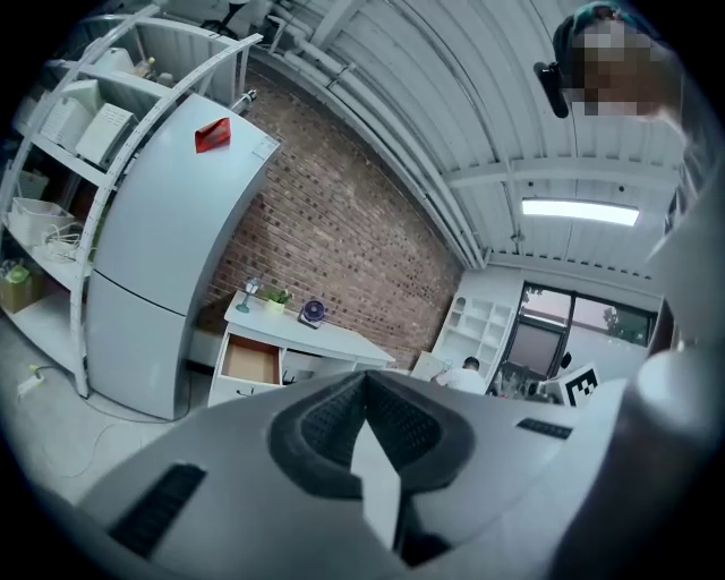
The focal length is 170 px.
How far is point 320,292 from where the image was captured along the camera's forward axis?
1491 mm

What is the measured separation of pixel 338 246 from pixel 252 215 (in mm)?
745

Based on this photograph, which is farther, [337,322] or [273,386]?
[337,322]

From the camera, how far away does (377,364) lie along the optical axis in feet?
4.054

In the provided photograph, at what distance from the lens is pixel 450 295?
9.739 ft

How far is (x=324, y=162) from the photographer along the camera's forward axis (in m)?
1.250

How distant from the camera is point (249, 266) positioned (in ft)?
3.654

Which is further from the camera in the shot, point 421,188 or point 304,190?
point 421,188

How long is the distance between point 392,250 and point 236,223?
59.65 inches

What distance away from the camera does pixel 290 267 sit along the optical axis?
1.295 meters

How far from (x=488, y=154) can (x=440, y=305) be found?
2280 mm

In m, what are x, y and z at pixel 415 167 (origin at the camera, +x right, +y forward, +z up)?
(0.515, 1.480, 1.257)

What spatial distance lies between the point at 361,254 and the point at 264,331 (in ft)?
3.882

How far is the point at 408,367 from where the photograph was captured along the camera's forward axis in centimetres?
263.5

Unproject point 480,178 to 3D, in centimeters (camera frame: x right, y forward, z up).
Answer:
(123.9, 141.9, 119.6)

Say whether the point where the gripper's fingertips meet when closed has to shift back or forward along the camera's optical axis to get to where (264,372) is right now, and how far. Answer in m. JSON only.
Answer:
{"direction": "forward", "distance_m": 0.677}

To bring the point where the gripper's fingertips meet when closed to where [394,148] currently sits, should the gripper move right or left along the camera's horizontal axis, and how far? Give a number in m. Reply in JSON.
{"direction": "right", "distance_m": 0.281}

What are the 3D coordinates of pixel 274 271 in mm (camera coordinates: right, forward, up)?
(-694, 1229, 148)

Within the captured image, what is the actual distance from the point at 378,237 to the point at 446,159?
4.245 ft

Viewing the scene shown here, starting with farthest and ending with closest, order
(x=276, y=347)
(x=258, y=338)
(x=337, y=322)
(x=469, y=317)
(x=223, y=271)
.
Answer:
(x=469, y=317), (x=337, y=322), (x=223, y=271), (x=276, y=347), (x=258, y=338)

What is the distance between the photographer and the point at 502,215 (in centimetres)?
191.1

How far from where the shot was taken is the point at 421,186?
174.7 cm

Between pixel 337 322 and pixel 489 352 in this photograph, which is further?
pixel 489 352

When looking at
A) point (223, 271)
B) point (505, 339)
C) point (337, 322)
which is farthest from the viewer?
point (505, 339)

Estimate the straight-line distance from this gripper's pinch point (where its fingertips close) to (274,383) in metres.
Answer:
0.896

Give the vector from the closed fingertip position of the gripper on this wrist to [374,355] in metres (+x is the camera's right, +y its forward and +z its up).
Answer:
(0.067, 1.126, -0.435)

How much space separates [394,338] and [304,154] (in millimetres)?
2264
